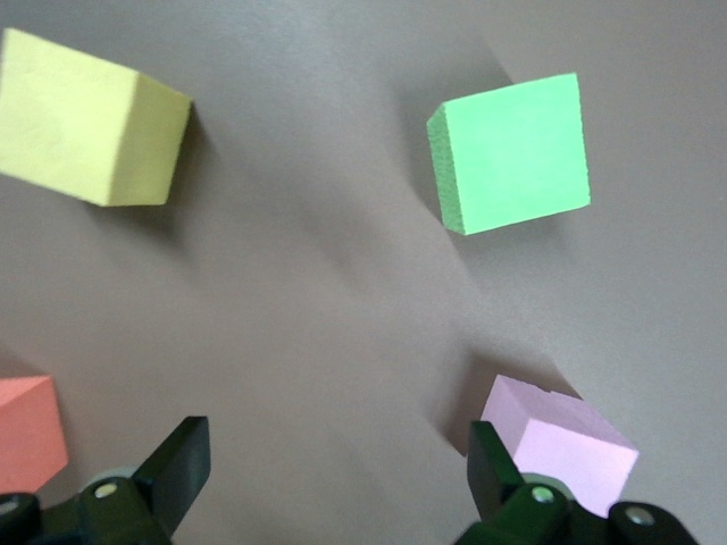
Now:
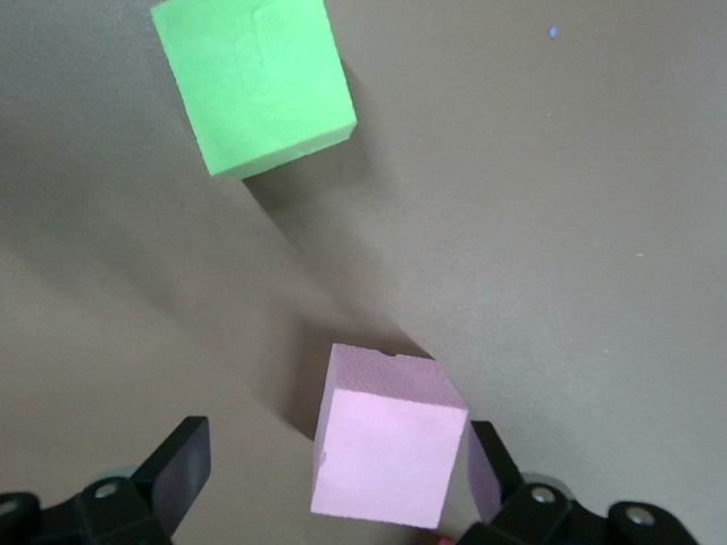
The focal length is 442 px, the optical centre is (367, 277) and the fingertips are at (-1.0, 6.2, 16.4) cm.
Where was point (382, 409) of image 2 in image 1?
[566, 441]
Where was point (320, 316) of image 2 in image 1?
[490, 350]
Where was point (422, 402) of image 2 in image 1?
[600, 440]
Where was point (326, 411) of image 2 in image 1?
[510, 434]
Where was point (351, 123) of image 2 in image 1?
[584, 205]
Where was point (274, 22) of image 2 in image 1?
[539, 120]
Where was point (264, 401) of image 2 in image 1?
[427, 415]
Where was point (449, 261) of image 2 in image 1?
[609, 317]
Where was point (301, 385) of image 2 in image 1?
[462, 406]
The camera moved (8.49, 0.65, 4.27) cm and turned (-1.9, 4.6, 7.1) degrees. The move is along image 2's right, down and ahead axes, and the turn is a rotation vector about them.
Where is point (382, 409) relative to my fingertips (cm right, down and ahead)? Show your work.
In image 1: (566, 441)
Lens distortion: small
Corrected for the turn = (566, 441) rotated by (1.9, -4.6, -7.1) degrees = (540, 397)
Shift in x = 540 - 382 = 158 px
Pixels from centre = 540 - 367 = 173 px
Depth = (focal length * move right - pixels from centre * move ahead) / shift = (442 * 8.49 - 173 * 4.27) / 158 = (3752.58 - 738.71) / 158 = 3013.87 / 158 = 19.1 cm
Right of the camera = (x - centre x) * depth / focal length = (382 - 367) * 19.1 / 442 = 0.6 cm
Down from the camera = (y - centre y) * depth / focal length = (409 - 277) * 19.1 / 442 = 5.7 cm
Offset = (right, down, depth) - fingertips = (0.6, 5.7, 19.1) - (-1.0, 6.2, 16.4) = (1.6, -0.5, 2.7) cm
Between the fingers? no
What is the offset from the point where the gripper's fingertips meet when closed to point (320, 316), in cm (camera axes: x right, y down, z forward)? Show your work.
In image 1: (490, 350)
Lens distortion: small
Corrected for the turn = (490, 350) rotated by (1.9, -4.6, -7.1) degrees = (459, 321)
Shift in x = 459 - 320 = 139 px
Pixels from centre = 459 - 367 = 92 px
Depth = (focal length * move right - pixels from centre * move ahead) / shift = (442 * 8.49 - 92 * 4.27) / 139 = (3752.58 - 392.84) / 139 = 3359.74 / 139 = 24.2 cm
Right of the camera = (x - centre x) * depth / focal length = (320 - 367) * 24.2 / 442 = -2.6 cm
Down from the camera = (y - centre y) * depth / focal length = (316 - 277) * 24.2 / 442 = 2.1 cm
Offset = (right, down, depth) - fingertips = (-2.6, 2.1, 24.2) - (-1.0, 6.2, 16.4) = (-1.6, -4.1, 7.8) cm
Between the fingers? no
